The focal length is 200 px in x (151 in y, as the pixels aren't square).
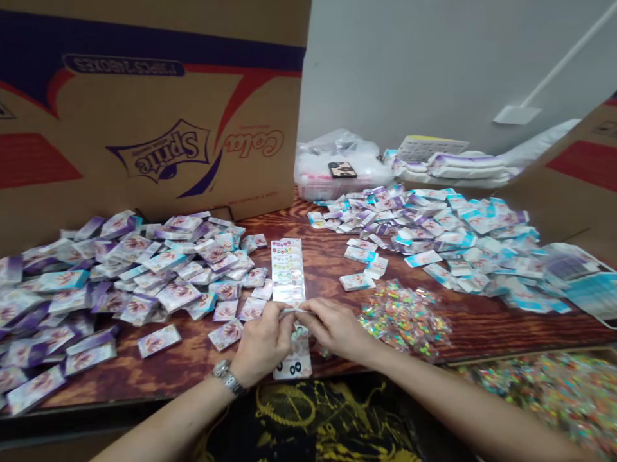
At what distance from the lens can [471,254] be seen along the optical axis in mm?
554

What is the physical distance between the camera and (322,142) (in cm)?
84.1

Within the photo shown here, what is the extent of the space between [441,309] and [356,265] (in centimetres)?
22.0

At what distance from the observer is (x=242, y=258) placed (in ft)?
1.496

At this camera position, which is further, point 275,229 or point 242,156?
point 275,229

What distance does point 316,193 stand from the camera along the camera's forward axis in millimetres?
737

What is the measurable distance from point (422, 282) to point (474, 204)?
362 millimetres

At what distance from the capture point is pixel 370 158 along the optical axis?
2.524 feet

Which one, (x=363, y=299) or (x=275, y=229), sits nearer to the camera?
(x=363, y=299)

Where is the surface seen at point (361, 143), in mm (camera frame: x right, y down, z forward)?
(210, -471, 838)

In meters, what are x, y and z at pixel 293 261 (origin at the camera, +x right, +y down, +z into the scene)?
(-0.040, 0.102, 0.505)

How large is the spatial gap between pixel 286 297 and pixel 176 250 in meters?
0.257

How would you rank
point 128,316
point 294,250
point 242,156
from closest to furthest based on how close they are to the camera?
point 128,316 → point 242,156 → point 294,250

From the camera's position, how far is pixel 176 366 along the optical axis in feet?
1.086

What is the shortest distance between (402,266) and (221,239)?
0.483 meters

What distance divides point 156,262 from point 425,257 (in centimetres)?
64.2

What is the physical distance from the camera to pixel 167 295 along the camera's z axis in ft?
1.161

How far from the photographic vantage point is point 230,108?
373 mm

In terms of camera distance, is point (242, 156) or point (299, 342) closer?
point (299, 342)

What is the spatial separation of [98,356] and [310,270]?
0.438 metres

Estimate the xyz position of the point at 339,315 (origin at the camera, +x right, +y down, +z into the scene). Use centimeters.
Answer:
(4.2, 15.6, 28.3)

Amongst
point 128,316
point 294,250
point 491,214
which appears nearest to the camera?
point 128,316

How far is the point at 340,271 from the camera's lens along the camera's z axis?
0.524 metres
